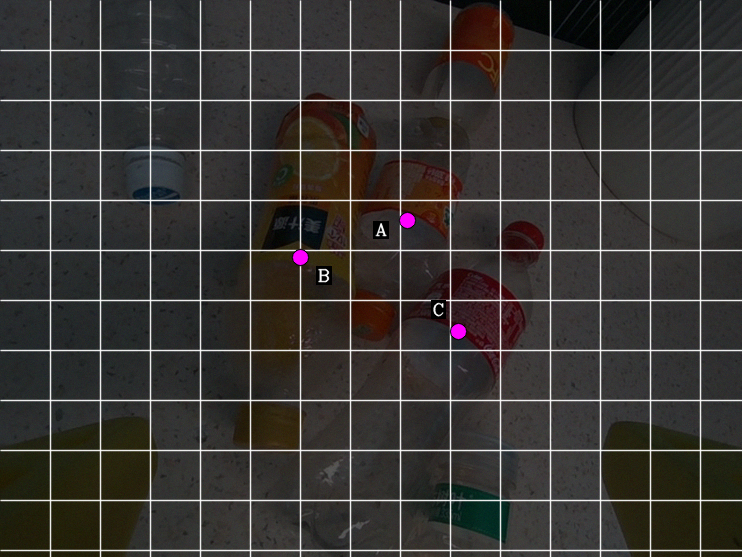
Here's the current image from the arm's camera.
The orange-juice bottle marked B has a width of 5.8 centimeters.
